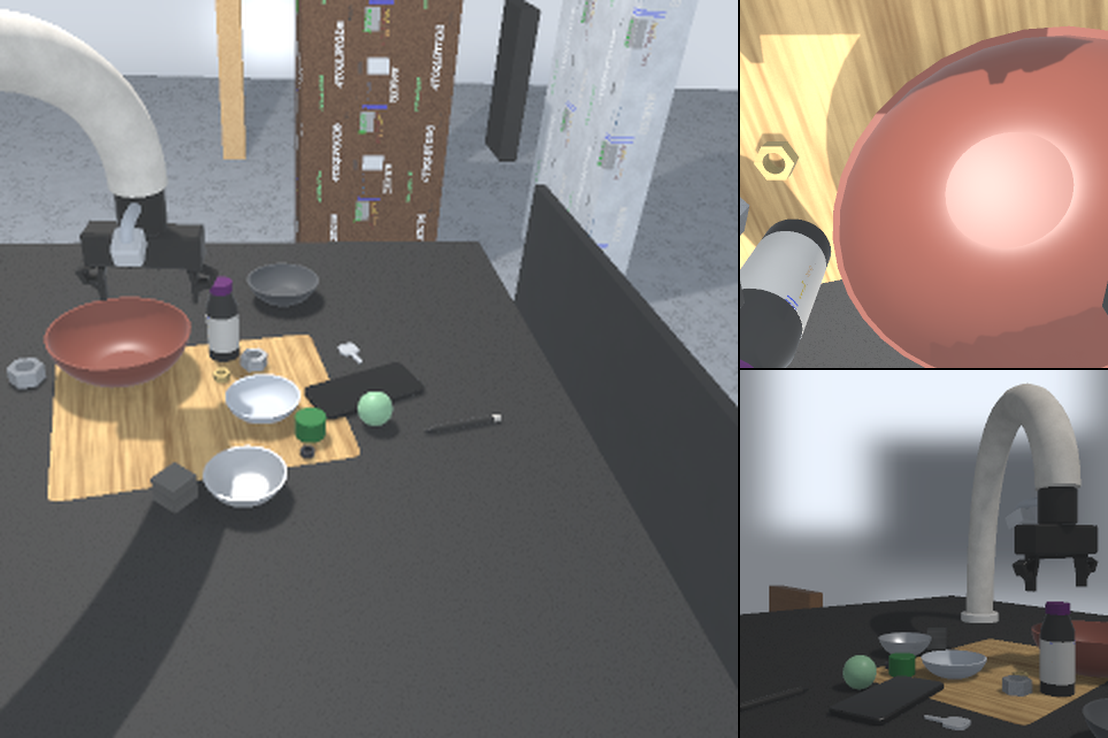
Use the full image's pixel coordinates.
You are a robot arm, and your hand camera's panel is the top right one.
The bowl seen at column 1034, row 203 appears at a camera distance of 23 centimeters.
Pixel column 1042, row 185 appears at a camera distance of 23 centimeters.
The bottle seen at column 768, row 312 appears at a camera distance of 17 centimeters.
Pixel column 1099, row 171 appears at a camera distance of 22 centimeters.
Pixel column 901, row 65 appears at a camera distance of 20 centimeters.
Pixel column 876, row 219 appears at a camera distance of 21 centimeters.
